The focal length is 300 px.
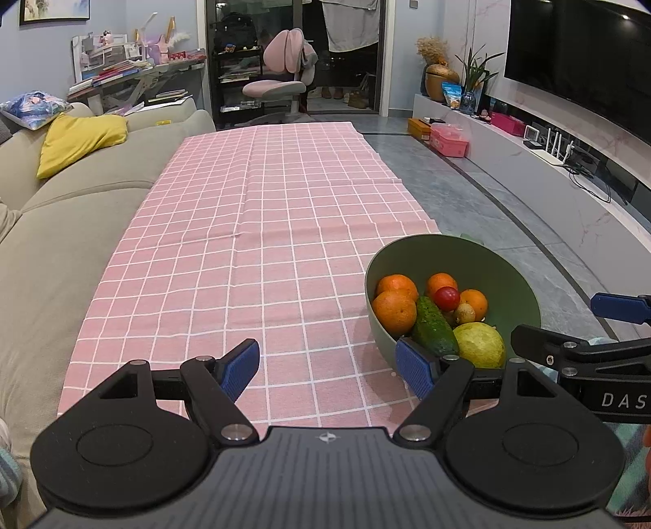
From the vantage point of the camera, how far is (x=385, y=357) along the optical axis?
0.280m

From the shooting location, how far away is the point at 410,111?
2726 mm

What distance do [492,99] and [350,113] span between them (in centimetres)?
149.6

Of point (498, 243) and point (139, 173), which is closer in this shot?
point (139, 173)

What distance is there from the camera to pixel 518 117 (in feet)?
5.294

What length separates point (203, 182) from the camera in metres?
0.641

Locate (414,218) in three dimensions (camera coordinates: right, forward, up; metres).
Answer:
(0.158, 0.530, 0.093)

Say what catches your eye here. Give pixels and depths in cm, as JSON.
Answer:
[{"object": "pink checked cloth", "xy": [261, 228], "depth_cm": 49.7}]

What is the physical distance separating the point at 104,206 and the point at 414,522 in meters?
0.820

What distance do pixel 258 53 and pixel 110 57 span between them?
126.7 centimetres

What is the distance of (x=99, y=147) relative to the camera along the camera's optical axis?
2.959 feet

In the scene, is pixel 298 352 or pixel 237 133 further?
pixel 237 133

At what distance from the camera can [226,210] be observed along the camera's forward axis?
1.775 ft

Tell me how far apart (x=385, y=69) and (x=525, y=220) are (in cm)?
208.4

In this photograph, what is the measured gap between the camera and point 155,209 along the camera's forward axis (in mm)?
555

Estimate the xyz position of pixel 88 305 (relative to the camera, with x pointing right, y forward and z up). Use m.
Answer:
(-0.373, 0.363, -0.055)

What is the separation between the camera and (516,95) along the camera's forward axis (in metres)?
1.520

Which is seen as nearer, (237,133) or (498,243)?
(237,133)
